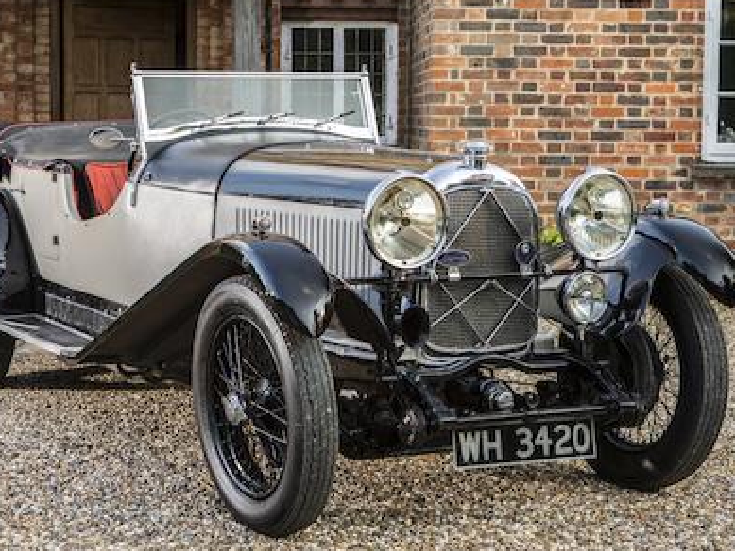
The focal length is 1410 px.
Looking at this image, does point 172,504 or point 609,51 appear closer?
point 172,504

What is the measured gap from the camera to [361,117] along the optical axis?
586 cm

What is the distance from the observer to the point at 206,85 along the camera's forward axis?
5722 mm

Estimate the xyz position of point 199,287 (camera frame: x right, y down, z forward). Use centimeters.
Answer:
(-55, 4, 457)

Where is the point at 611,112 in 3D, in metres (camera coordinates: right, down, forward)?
(1.69, -1.13, 9.77)

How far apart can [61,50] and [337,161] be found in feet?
24.8

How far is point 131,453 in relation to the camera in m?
5.19

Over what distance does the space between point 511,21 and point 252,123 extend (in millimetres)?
4381

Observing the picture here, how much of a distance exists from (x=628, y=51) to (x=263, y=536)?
21.0 feet

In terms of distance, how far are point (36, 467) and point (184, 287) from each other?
95 centimetres

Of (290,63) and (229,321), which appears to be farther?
(290,63)

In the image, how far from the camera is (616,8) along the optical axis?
971 cm

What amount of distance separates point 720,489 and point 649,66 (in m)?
5.46

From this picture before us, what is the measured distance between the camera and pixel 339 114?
19.0 feet

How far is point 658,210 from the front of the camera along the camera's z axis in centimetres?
487

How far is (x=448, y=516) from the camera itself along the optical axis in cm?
442

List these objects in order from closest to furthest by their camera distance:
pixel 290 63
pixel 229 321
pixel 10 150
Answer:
pixel 229 321 < pixel 10 150 < pixel 290 63

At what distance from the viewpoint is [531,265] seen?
448 cm

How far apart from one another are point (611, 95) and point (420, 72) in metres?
1.52

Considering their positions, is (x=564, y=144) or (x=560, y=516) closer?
(x=560, y=516)

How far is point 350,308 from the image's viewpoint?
4.23m

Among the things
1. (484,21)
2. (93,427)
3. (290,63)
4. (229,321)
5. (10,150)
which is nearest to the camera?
(229,321)

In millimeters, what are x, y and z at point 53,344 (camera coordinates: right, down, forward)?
(-1235, 272, 5508)
